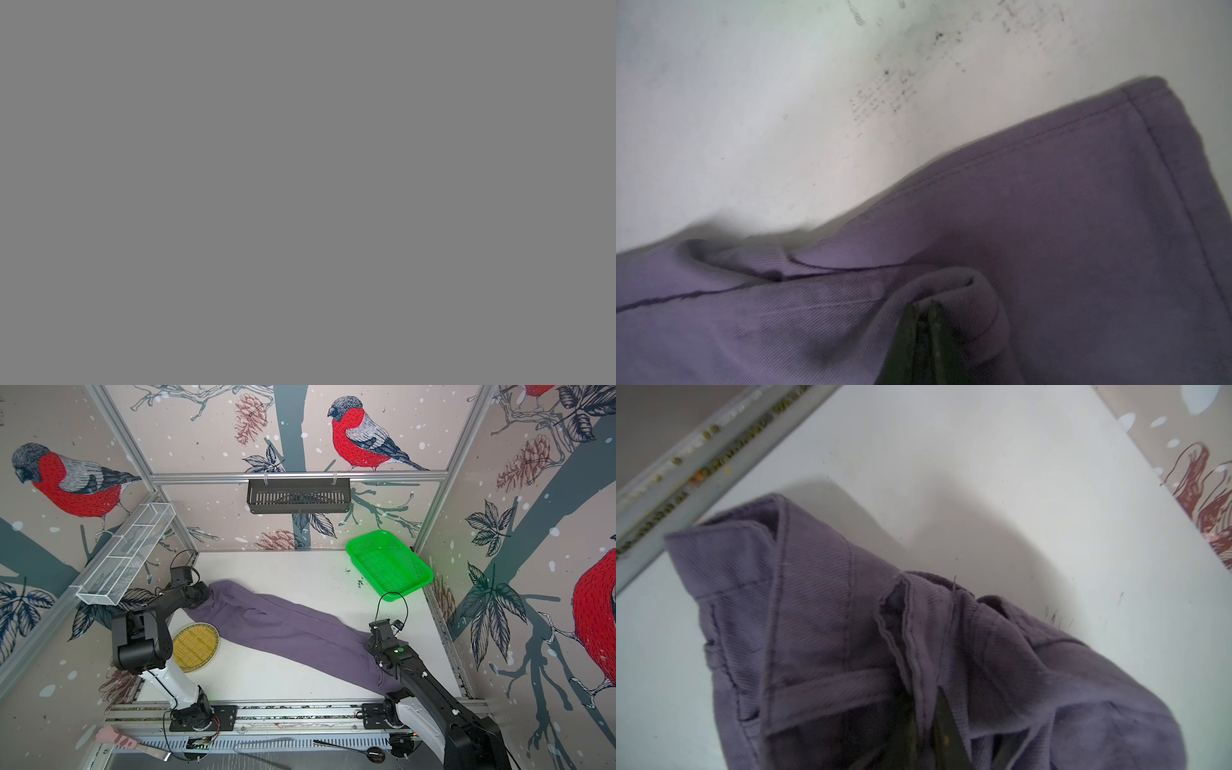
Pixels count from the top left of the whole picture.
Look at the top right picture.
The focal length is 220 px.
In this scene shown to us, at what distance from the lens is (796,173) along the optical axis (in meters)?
0.154

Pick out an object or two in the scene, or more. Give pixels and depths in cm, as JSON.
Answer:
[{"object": "trousers", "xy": [1050, 217], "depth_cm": 10.3}]

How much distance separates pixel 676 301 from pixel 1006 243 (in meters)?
0.213

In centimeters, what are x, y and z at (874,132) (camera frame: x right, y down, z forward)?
(-3.0, -3.5, 13.8)

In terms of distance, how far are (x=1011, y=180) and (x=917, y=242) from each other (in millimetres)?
57

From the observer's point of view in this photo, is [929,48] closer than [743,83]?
Yes

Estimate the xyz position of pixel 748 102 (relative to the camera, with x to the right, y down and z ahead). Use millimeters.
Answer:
(-138, -65, 170)

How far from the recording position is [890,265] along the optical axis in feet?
0.410

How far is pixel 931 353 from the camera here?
7.1 centimetres

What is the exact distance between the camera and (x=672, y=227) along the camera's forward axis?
0.190 metres

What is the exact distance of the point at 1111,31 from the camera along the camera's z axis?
103 millimetres

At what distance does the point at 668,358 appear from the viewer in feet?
0.452

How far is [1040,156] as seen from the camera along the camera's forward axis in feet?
0.348

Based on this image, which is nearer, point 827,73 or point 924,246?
point 924,246

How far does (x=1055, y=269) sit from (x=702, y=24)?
1.053 ft

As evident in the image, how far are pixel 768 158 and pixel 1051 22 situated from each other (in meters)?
0.198

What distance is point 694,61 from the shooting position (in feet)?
0.628

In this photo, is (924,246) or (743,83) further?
(743,83)
